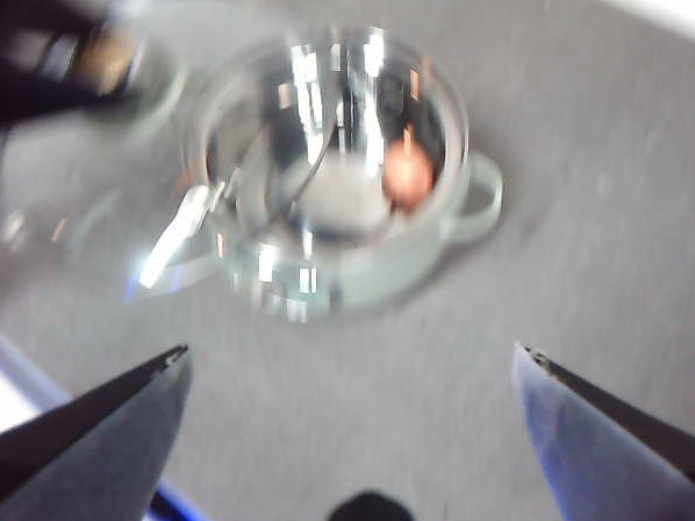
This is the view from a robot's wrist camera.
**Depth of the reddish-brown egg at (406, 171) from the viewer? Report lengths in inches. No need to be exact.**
19 inches

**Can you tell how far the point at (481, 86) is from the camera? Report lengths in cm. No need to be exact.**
61 centimeters

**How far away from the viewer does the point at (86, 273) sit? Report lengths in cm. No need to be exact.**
54 centimeters

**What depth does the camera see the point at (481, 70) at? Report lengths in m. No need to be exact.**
0.62 meters

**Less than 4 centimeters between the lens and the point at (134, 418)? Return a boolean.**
false

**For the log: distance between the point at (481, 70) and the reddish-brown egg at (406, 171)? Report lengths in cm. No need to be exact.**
22 centimeters

